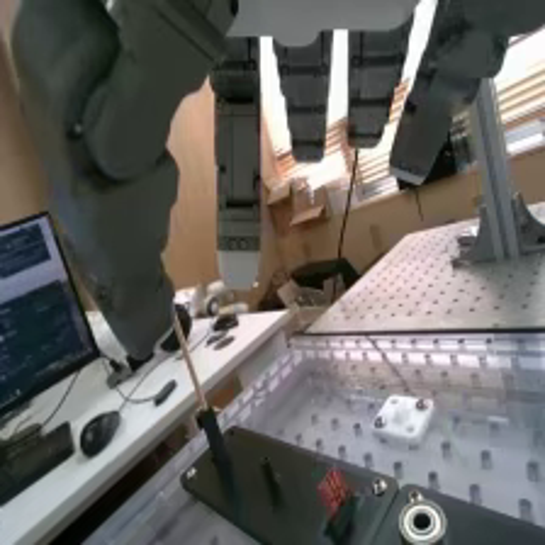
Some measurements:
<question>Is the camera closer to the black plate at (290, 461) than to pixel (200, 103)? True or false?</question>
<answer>True</answer>
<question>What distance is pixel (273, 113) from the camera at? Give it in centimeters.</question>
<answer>363.5 centimeters</answer>
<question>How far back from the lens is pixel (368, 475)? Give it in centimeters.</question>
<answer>23.3 centimeters</answer>
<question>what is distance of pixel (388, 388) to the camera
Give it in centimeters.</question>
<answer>32.1 centimeters</answer>
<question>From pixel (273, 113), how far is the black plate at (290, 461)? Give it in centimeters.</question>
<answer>364.6 centimeters</answer>
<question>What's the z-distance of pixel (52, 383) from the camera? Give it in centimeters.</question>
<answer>83.5 centimeters</answer>
